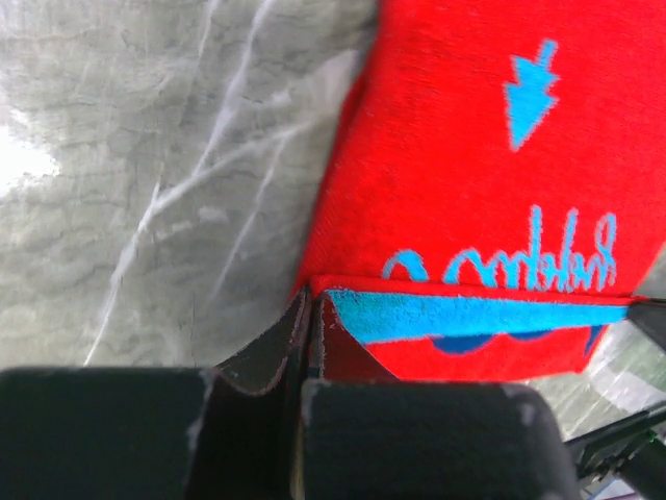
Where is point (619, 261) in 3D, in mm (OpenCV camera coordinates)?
(175, 6, 245)

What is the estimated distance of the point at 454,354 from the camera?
0.703 feet

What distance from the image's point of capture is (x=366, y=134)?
0.441ft

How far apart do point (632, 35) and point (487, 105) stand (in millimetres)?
74

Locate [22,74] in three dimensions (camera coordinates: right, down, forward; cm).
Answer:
(-6.9, -4.0, 9.0)

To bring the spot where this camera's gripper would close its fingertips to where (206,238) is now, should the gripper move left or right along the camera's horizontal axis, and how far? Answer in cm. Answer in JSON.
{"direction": "left", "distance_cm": 3.3}

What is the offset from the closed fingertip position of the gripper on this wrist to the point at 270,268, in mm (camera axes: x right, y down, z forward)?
(-16, -12, -6)

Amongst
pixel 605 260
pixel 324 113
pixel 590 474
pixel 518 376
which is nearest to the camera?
pixel 324 113

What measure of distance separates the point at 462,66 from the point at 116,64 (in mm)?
106

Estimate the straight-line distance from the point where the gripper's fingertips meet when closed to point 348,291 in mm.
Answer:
14

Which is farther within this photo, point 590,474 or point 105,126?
point 590,474

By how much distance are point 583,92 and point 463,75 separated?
6.5 cm

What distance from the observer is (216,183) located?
12.1 centimetres

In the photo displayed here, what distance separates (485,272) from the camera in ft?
0.627

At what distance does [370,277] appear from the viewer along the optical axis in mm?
161

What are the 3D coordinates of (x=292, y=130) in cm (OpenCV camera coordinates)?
(-1.2, -3.7, 12.4)

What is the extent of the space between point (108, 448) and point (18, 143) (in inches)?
3.79

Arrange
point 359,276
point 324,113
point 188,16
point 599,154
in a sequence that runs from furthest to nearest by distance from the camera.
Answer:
1. point 599,154
2. point 359,276
3. point 324,113
4. point 188,16

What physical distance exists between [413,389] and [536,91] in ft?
0.526

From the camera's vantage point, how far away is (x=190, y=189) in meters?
0.119

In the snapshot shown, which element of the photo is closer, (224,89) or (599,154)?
(224,89)

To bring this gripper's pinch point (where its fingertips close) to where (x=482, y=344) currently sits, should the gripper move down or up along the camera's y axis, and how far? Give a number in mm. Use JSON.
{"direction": "down", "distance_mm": 33}

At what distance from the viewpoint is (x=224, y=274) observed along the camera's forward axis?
0.137 m

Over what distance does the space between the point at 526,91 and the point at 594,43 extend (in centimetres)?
3.6

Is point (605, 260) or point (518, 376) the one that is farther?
point (518, 376)

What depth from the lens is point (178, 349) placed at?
142 millimetres

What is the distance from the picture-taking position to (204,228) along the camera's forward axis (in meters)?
0.126
